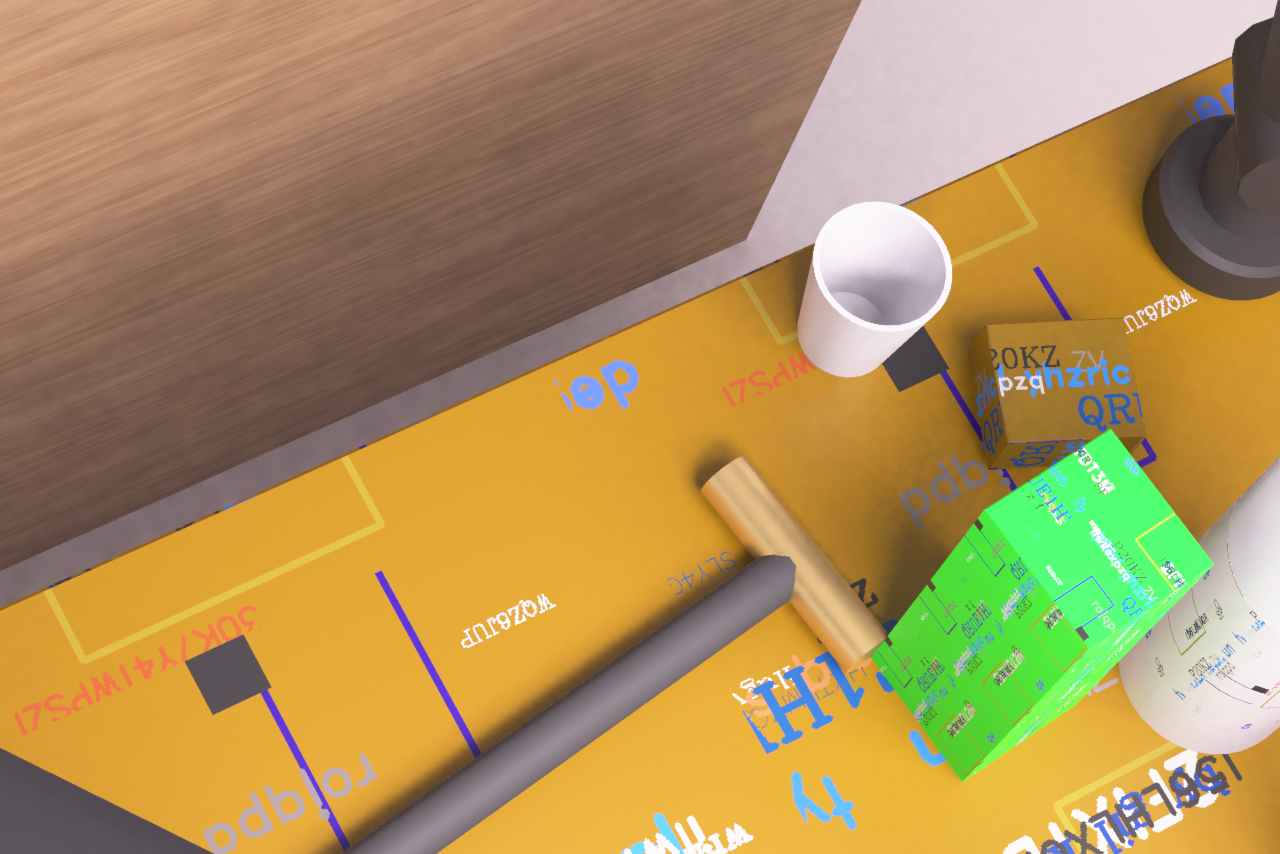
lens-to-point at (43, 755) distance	1.48 m
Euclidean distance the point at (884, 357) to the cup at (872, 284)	0.04 m
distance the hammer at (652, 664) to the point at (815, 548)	0.10 m
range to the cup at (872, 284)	1.63 m
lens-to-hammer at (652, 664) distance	1.52 m
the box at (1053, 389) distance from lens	1.60 m
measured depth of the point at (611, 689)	1.51 m
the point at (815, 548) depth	1.56 m
